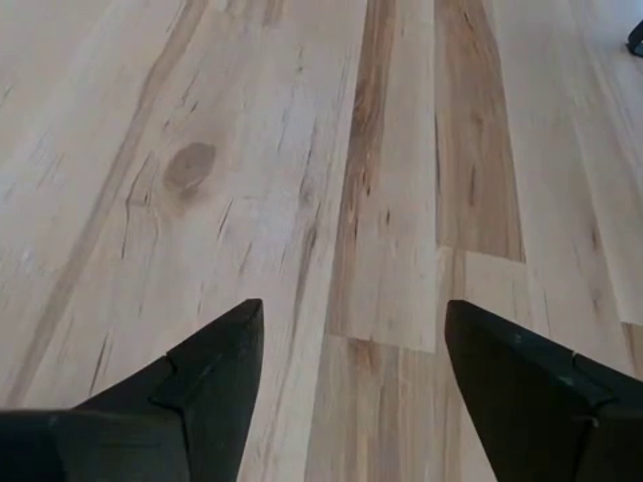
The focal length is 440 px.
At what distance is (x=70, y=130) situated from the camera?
0.181m

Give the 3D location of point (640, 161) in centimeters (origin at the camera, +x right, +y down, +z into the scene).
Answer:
(18.8, -4.7, 25.2)

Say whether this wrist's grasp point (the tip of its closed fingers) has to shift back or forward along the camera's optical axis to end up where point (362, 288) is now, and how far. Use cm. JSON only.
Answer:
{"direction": "forward", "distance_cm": 6.5}

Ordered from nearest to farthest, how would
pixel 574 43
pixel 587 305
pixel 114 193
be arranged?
pixel 114 193 < pixel 587 305 < pixel 574 43

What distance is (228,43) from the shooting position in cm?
22.8

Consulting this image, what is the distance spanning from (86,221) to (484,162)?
18.8 cm

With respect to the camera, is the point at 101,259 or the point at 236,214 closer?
the point at 101,259

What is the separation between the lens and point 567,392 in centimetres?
6.2

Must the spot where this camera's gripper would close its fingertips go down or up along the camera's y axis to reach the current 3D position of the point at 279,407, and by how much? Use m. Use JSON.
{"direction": "down", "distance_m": 0.037}

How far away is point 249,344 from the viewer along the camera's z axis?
88mm

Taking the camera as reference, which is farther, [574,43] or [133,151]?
[574,43]

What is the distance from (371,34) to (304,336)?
0.628ft

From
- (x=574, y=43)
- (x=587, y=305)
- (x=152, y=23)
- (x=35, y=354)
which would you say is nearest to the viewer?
(x=35, y=354)

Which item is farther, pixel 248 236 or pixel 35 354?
pixel 248 236

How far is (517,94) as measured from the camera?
0.259 metres

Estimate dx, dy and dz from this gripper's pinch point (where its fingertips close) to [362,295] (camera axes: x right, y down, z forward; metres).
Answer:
(0.006, 0.003, 0.063)

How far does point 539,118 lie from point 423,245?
127 millimetres

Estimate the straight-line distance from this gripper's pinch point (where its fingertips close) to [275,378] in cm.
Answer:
5.6

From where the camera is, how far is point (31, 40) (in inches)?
7.87

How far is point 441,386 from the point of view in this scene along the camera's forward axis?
0.161 metres

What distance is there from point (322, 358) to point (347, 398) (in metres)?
0.016

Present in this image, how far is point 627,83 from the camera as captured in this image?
0.957ft

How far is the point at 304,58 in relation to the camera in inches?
9.24

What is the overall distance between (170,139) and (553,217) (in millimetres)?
188

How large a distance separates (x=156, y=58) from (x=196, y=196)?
0.278 feet

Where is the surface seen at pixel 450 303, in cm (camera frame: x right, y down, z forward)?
(3.1, 1.5, 10.4)

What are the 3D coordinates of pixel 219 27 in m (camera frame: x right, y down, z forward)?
(-0.056, -0.116, 0.233)
